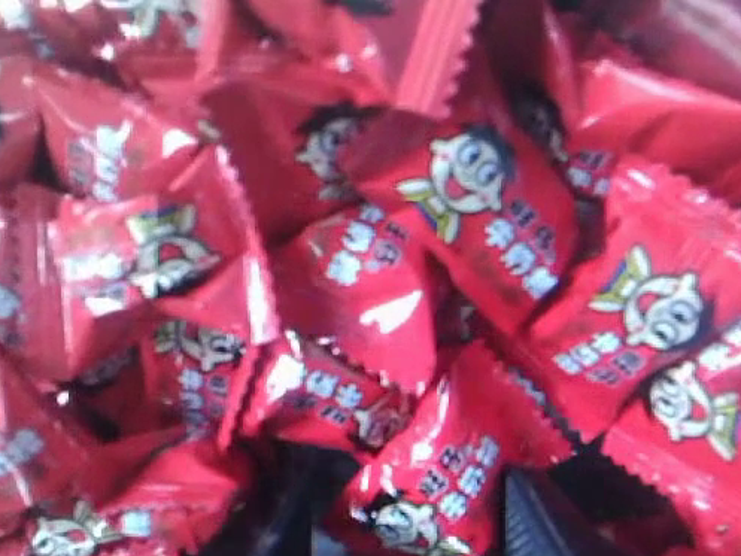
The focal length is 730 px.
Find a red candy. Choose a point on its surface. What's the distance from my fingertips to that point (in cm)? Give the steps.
Where the fingertips would meet: at (407, 522), depth ~ 12.0 cm
Red candy: at (686, 264), depth ~ 10.1 cm
Ahead = object depth - fingertip depth = 10.1 - 12.0 = -1.9 cm
Right of the fingertips ~ 3.8 cm
Down from the fingertips ~ -4.0 cm
Straight-line distance = sqrt(ahead**2 + right**2 + down**2) = sqrt((-1.9)**2 + 3.8**2 + (-4.0)**2) = 5.8 cm
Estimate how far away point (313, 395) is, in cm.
11.4
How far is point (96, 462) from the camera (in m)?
0.113
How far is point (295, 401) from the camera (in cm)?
11.4
